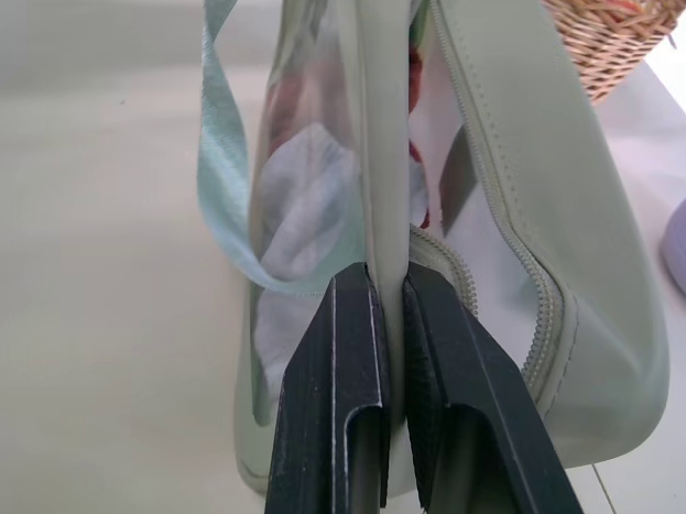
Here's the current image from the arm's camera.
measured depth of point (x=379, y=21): 9.1 centimeters
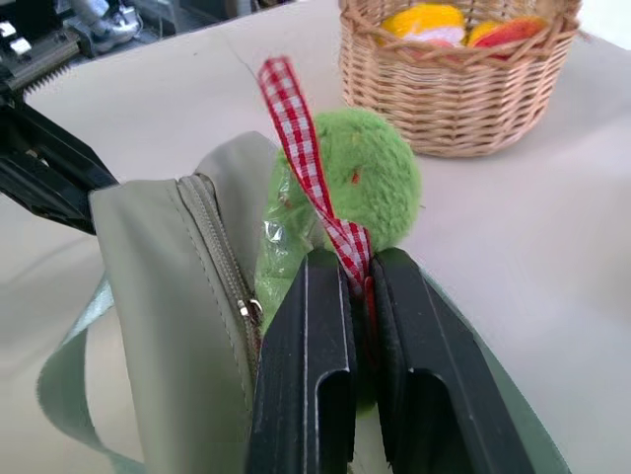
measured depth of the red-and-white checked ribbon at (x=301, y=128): 8.6 centimeters
